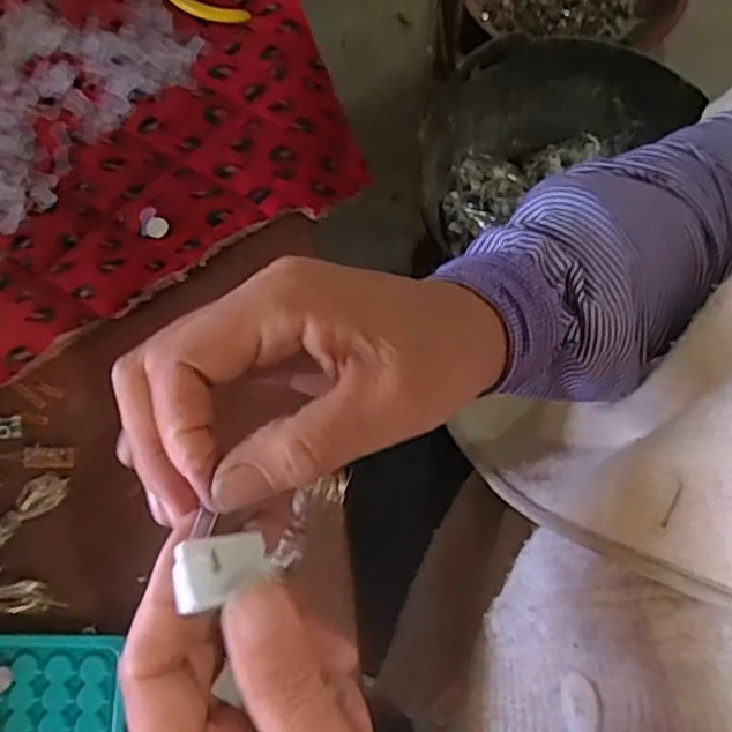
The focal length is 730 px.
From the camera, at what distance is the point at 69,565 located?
337 mm

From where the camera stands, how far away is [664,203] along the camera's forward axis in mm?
314

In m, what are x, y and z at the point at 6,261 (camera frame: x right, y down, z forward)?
(-0.195, -0.056, 0.385)

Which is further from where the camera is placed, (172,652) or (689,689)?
(689,689)

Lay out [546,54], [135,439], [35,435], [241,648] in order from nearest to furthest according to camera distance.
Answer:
[241,648]
[135,439]
[35,435]
[546,54]

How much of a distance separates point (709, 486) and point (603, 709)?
105 millimetres

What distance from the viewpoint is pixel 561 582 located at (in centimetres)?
30.5

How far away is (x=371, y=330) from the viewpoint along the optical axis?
0.230 metres

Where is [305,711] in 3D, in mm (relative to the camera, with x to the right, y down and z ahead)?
(-17, 96, 199)

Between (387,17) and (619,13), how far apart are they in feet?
3.101

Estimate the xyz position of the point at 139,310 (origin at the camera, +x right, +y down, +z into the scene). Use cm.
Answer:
(-12.0, -2.9, 37.8)

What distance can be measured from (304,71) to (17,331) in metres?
0.217

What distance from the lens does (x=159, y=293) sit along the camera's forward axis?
0.380 m

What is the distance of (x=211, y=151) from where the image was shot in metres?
0.403

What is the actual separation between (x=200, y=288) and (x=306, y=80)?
0.139 m

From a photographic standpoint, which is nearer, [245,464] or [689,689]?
[245,464]

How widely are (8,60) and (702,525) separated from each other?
0.437 m

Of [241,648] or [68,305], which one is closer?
[241,648]

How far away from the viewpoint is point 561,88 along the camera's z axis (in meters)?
1.068

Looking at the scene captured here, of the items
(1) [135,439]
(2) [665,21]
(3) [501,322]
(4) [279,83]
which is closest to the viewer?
(1) [135,439]

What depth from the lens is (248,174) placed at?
398mm

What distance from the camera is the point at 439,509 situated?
0.468m

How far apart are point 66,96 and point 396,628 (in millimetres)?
371
